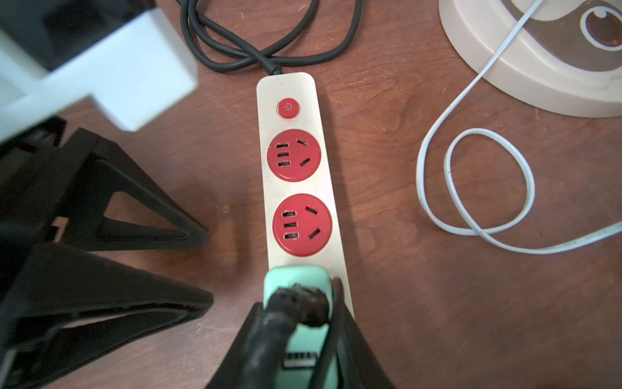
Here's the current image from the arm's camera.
the spot at <264, 24> to the power strip at <301, 188> depth separation:
5.5 cm.
the spot at <245, 155> z-depth:
16.9 cm.
sensor-to-spot at <431, 104> distance:
18.0 cm.
camera range to the spot at <48, 78>:
5.8 cm.
lens-to-spot at <75, 216> distance:
10.4 cm.
dist the spot at <75, 216> to the power strip at <301, 188>:
11.7 cm.
